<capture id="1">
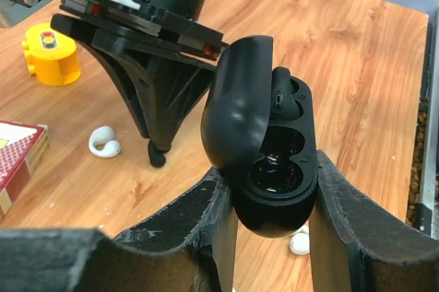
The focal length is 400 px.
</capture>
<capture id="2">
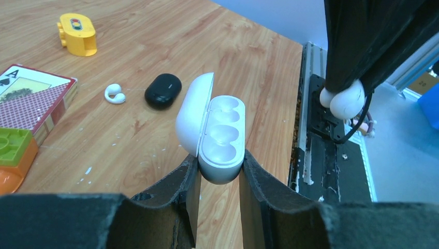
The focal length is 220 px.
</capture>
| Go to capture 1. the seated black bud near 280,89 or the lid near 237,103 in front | the lid |
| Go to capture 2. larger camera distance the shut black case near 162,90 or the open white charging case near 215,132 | the shut black case |
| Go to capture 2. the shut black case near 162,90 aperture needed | 3.8 centimeters |
